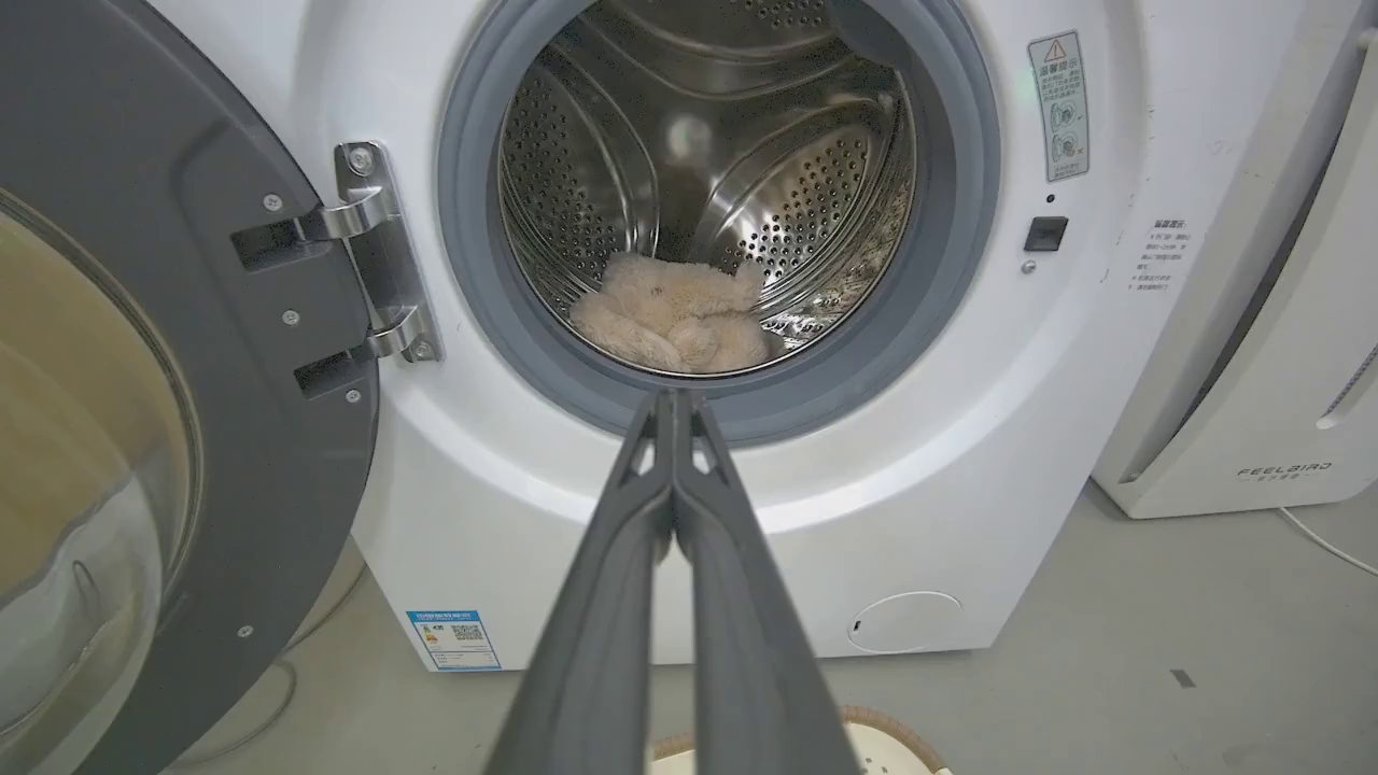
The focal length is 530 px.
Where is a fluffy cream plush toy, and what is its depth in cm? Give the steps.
Pixel: (668, 319)
Edge pixels: (574, 304), (758, 323)
Size in pixels = sqrt((758 - 574)^2 + (323 - 304)^2) = 185 px
Actual size ≈ 19.2 cm
Depth = focal length * actual size / size in pixels = 530 * 19.2 / 185 = 55.0 cm
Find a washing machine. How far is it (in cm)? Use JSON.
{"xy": [327, 186], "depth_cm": 30.1}
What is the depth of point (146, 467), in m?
0.220
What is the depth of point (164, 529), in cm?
23.1
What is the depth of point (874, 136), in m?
0.675
